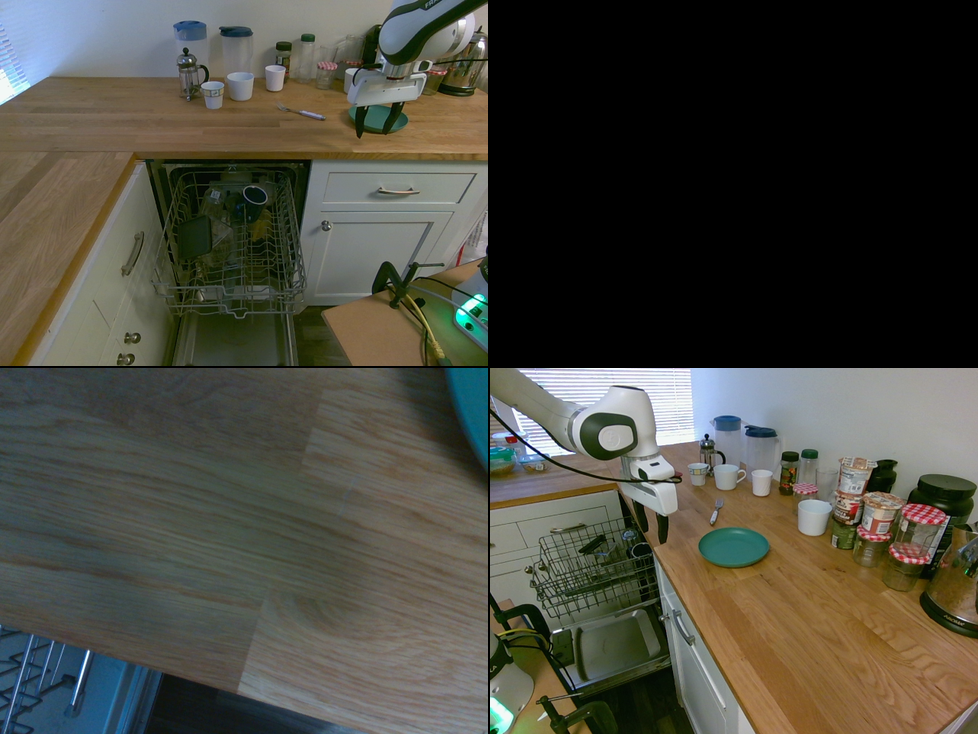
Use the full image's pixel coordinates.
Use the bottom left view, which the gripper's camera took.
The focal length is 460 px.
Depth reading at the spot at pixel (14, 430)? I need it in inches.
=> 9.1 inches
